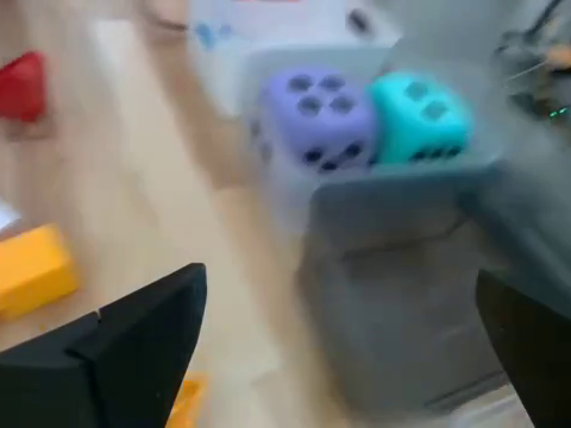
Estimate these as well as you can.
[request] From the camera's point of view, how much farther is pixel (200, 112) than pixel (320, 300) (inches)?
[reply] 5.4
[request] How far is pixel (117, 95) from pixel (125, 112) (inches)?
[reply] 1.0
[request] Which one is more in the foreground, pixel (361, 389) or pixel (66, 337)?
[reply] pixel (66, 337)
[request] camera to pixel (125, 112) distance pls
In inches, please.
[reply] 14.1
